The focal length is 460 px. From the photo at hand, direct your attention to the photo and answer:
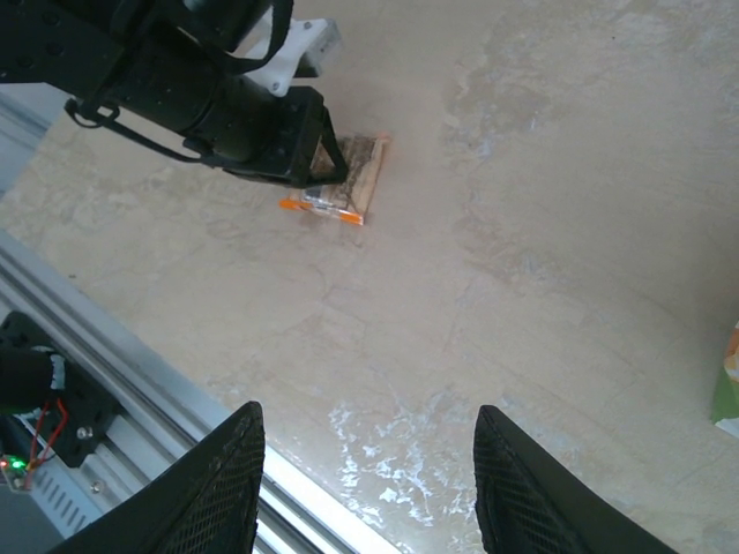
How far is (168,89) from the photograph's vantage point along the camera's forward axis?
0.825 feet

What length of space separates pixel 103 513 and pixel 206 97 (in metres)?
0.372

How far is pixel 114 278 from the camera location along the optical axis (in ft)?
1.570

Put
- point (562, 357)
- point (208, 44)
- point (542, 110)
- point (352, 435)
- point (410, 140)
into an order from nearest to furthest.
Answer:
1. point (208, 44)
2. point (562, 357)
3. point (352, 435)
4. point (542, 110)
5. point (410, 140)

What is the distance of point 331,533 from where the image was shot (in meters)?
0.336

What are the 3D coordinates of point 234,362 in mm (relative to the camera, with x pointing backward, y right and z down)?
(-403, -117, 79)

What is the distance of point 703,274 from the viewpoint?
0.305m

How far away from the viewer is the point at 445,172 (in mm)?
389

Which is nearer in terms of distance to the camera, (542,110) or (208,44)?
(208,44)

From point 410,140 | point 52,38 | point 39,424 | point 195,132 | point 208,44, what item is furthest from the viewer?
point 39,424

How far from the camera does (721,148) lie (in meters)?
0.324

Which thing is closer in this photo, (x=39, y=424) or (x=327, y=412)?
(x=327, y=412)

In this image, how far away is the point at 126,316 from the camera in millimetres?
459

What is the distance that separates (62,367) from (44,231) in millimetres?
185

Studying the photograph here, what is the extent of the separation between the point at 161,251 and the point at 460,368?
1.064ft

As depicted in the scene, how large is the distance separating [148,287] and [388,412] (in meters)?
0.279

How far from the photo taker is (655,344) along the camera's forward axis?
0.993 feet

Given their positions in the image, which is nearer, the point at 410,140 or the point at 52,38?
the point at 52,38

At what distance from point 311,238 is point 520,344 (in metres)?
0.200

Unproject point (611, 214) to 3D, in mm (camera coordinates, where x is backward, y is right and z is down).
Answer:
(-336, 182, -45)

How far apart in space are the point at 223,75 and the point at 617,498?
1.180 feet

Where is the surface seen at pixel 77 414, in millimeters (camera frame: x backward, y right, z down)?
(-430, -275, 134)

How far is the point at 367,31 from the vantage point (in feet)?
1.517
